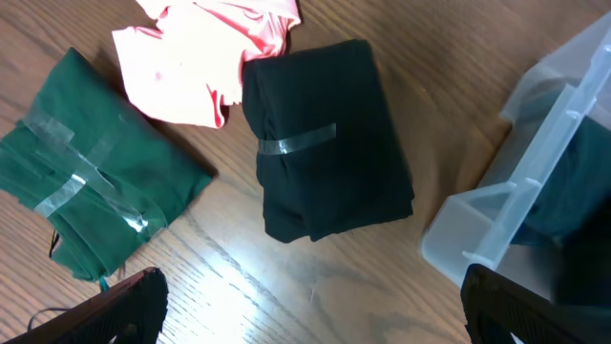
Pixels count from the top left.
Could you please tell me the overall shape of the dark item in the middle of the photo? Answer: Roughly rectangular
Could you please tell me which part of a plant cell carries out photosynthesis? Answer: The chloroplast
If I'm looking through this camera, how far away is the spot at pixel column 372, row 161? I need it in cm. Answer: 28.1 centimetres
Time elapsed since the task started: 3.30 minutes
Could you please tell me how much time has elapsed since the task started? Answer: 3.30 minutes
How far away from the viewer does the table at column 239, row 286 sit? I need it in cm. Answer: 30.6 centimetres
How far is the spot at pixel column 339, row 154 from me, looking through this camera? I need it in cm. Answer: 27.5 centimetres
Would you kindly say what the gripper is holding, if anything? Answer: The gripper doesn't appear to be holding anything.
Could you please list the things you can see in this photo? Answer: There are two dark green folded items with bands of tape, a crumpled pink cloth, and a pale plastic bin with dark items inside, all on a wooden surface.
